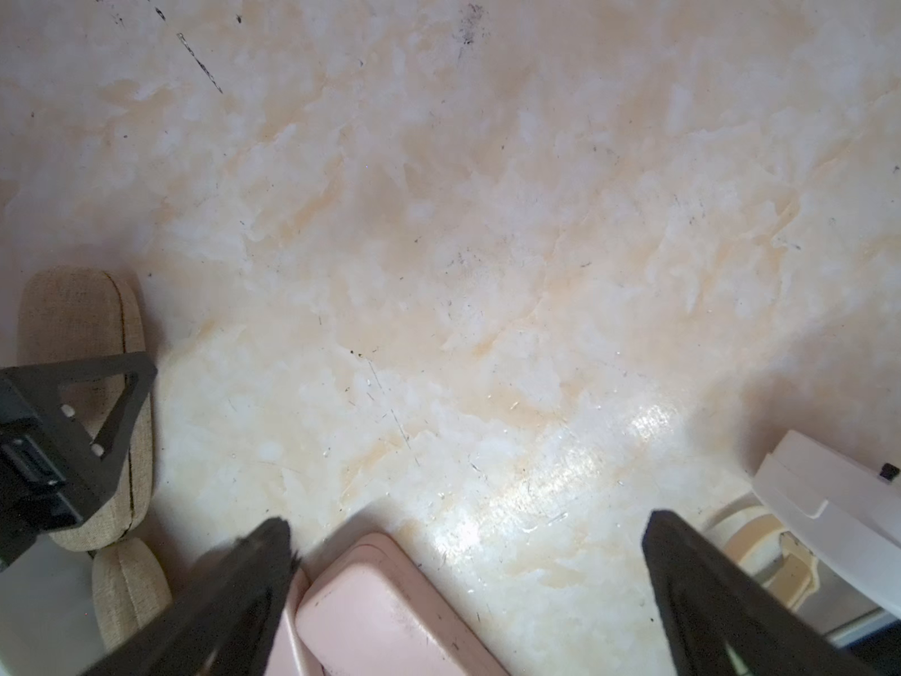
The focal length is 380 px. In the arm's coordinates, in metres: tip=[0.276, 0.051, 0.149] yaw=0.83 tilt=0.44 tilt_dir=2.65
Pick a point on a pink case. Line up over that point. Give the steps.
Pink case: at (378, 623)
Going straight down, the gripper lands at: (493, 410)
Error right in the image ≈ -0.067 m
Error up in the image ≈ -0.115 m
Image right, in the arm's axes = (cos(yaw), sin(yaw)) = (cos(0.83), sin(0.83)) = (0.675, 0.738)
Image up, in the arm's axes = (-sin(yaw), cos(yaw)) = (-0.738, 0.675)
Move = error right × image right + error up × image up = -0.067 × (0.675, 0.738) + (-0.115) × (-0.738, 0.675) = (0.040, -0.127) m
New position = tip + move = (0.276, 0.051) + (0.040, -0.127) = (0.316, -0.076) m
Length of the move = √(0.040² + (-0.127)²) = 0.133 m
Lined up before the move (within 0.02 m)? 0.133 ≥ 0.02, so no
